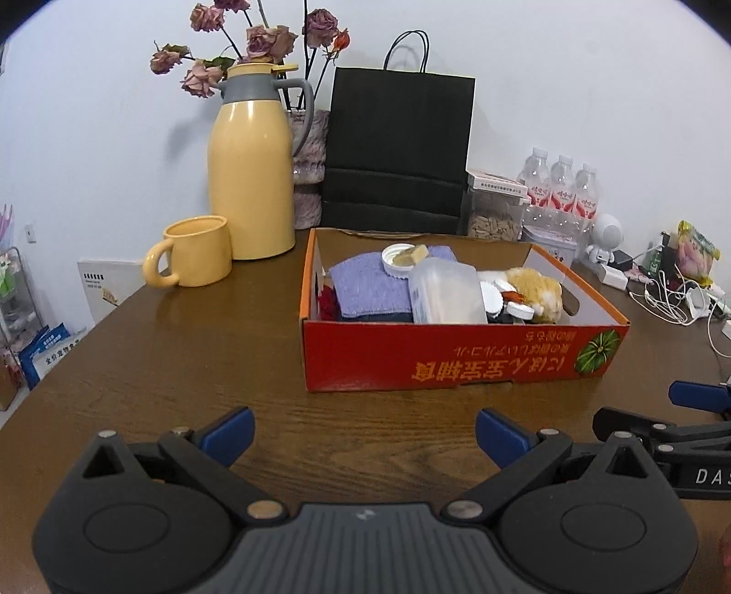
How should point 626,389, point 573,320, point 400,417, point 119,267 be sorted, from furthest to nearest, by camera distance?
point 119,267, point 573,320, point 626,389, point 400,417

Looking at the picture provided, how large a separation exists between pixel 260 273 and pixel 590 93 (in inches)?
29.89

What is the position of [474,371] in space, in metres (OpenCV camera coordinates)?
(0.091, 0.035, 0.278)

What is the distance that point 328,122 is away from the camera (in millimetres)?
535

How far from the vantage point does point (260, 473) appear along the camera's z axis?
20.7cm

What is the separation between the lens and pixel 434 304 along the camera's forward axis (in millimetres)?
281

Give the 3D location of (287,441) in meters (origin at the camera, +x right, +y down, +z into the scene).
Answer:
(-0.057, 0.080, 0.232)

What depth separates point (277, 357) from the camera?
31.2 centimetres

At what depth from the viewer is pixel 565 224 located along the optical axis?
60.1cm

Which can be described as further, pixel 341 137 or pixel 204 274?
pixel 341 137

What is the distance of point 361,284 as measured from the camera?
0.314 m

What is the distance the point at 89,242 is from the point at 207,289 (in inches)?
34.24

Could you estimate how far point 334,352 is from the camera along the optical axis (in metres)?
0.250

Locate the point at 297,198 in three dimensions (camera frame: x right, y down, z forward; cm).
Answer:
(-13.1, -25.0, 60.1)

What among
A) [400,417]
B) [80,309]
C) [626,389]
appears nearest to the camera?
[400,417]

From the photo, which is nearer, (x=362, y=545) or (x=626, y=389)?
(x=362, y=545)

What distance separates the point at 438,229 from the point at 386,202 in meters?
0.107

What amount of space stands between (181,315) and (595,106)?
858mm

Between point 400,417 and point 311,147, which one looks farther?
point 311,147

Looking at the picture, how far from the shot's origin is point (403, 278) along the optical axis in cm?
32.1

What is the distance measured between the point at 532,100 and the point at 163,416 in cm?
79.3

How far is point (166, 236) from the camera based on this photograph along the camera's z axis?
0.379m

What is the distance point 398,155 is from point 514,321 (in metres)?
0.378
